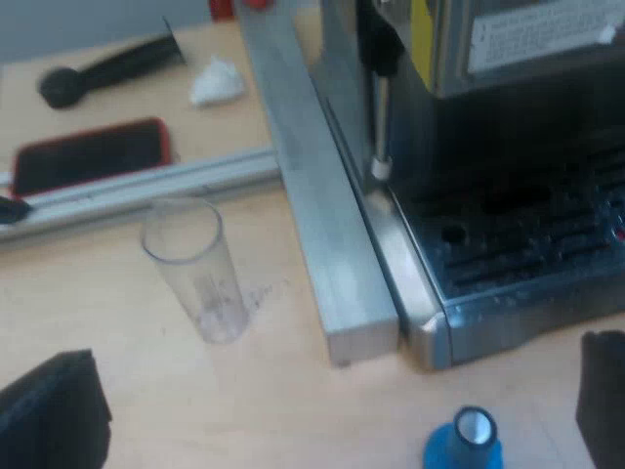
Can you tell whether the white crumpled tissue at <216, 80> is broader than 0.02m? Yep.
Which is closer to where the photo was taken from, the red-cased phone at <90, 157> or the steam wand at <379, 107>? The steam wand.
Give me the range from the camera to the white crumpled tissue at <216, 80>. ~0.606m.
